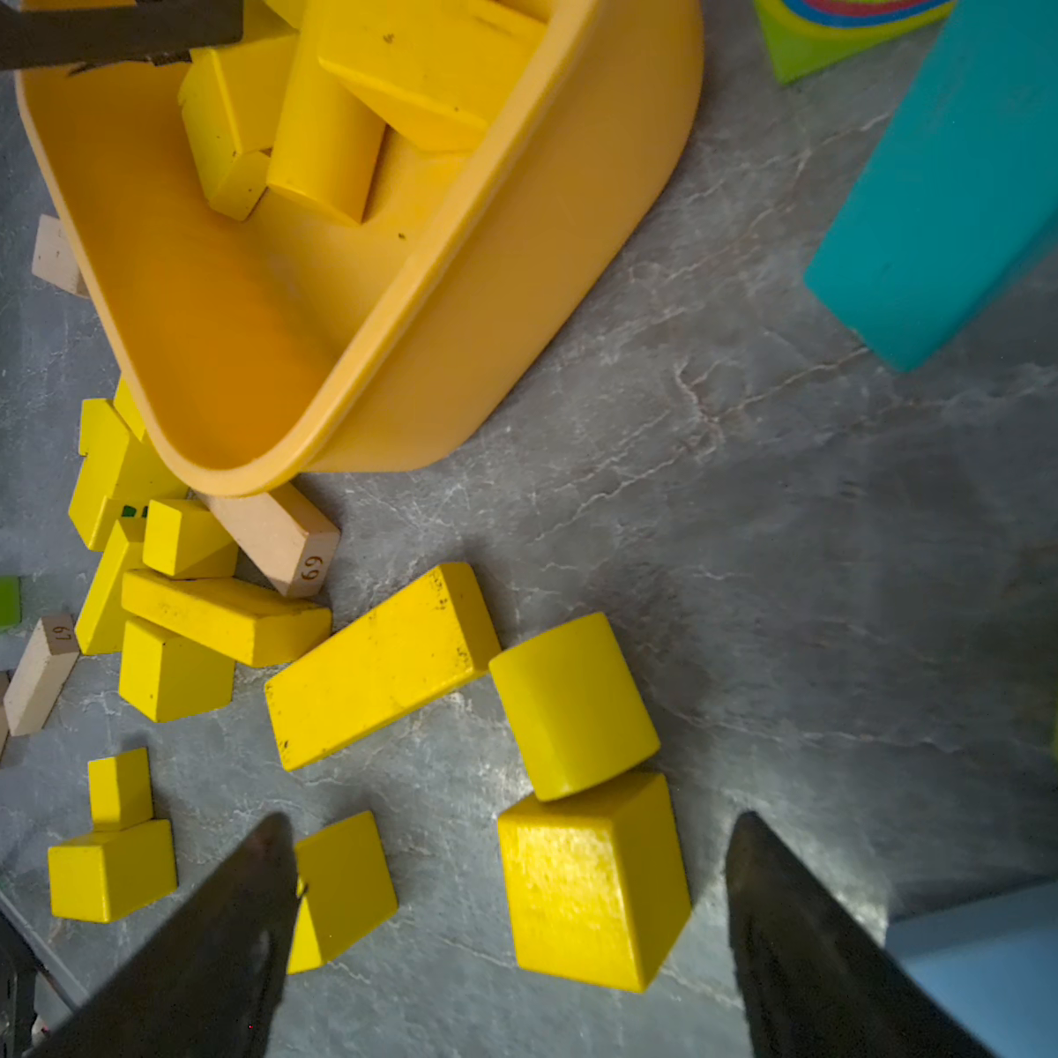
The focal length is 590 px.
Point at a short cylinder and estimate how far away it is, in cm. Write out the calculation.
Position in the image: (569, 706)
Opposite edges: (513, 732), (633, 682)
Apparent size = √((633 - 513)² + (732 - 682)²) = 130 px
True size ≈ 2.8 cm
Depth = focal length · true size / apparent size = 590 · 2.8 / 130 = 12.7 cm
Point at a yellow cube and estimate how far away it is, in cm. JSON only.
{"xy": [593, 880], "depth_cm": 11.8}
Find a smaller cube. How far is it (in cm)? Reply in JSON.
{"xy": [339, 889], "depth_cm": 17.6}
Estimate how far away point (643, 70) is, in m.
0.106
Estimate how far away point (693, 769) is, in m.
0.137
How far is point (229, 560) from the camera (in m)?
0.238
